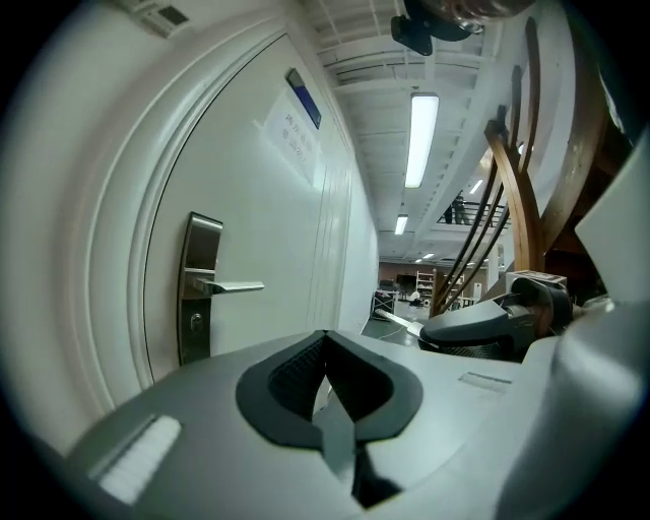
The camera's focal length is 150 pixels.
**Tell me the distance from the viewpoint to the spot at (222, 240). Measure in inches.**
11.1 inches

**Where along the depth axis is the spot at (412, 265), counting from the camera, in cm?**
402.5 centimetres

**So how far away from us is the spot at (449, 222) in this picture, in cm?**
286.3 centimetres

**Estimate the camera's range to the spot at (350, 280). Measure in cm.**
133.2 centimetres

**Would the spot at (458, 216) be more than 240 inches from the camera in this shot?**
No

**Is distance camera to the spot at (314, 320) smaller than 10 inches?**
No

